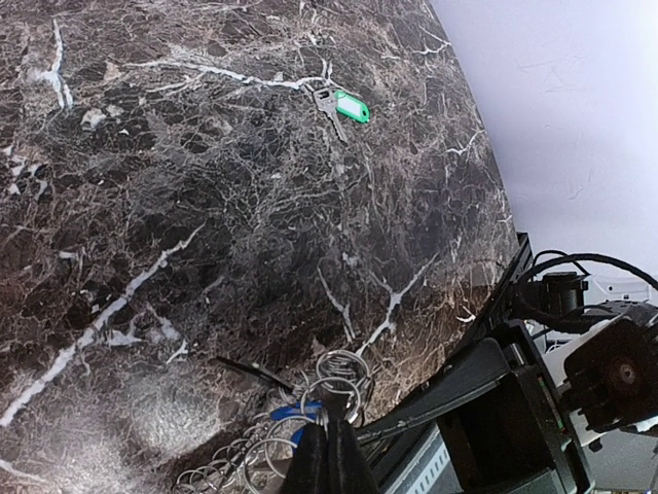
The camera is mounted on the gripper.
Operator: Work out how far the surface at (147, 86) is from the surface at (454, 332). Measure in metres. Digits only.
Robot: 0.404
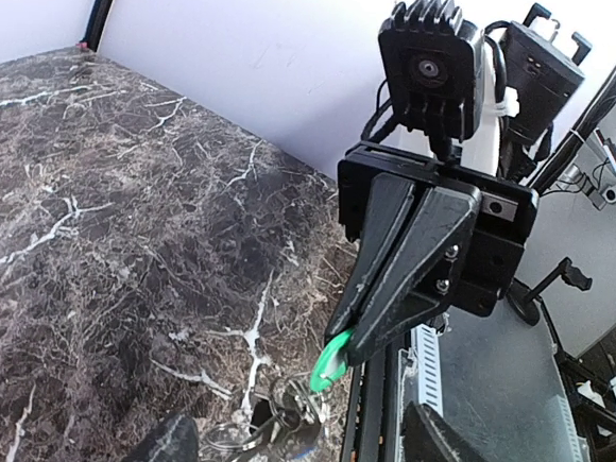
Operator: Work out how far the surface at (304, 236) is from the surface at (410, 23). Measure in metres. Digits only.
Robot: 0.400
